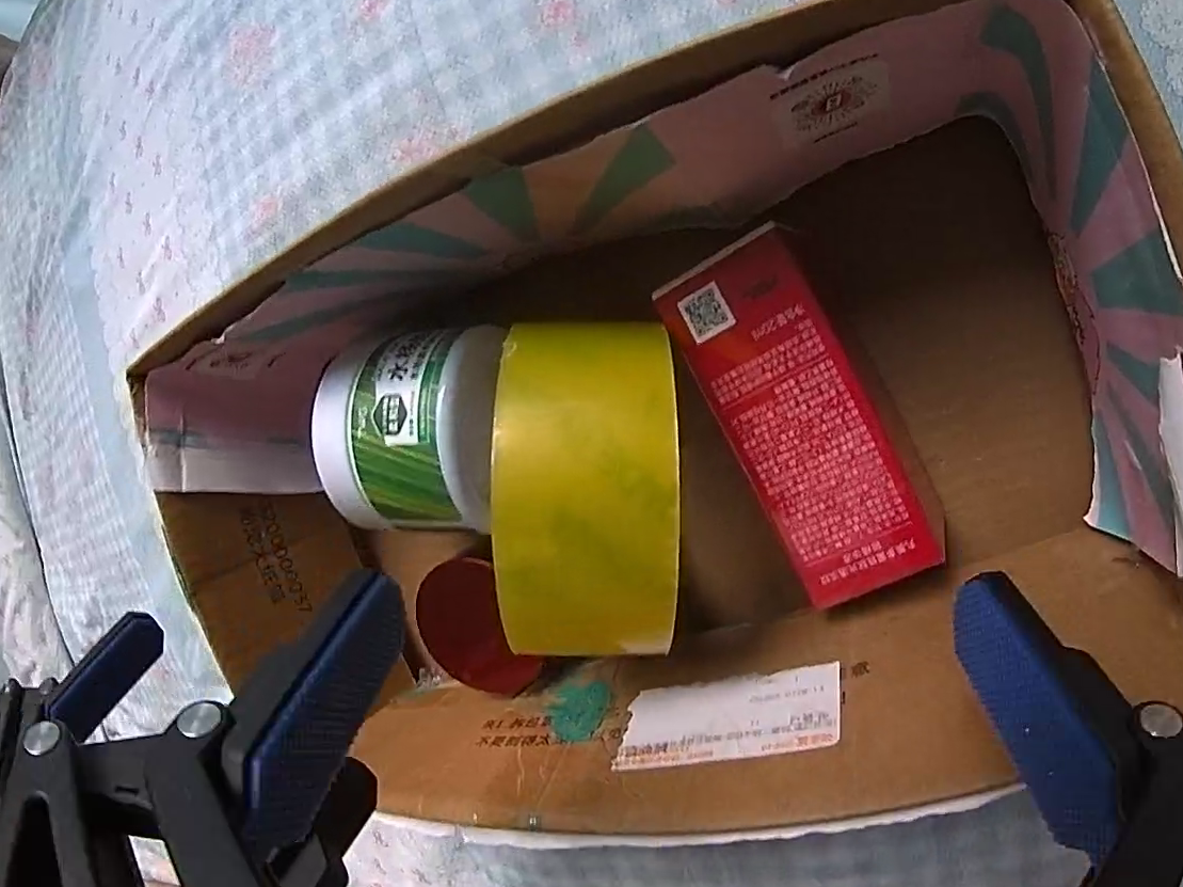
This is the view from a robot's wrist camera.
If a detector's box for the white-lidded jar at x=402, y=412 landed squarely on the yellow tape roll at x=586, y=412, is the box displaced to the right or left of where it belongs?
Right.

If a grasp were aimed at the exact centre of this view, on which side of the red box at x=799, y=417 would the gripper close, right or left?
Left.

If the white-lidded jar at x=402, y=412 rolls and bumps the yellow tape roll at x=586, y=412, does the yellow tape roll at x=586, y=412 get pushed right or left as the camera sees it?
Right.

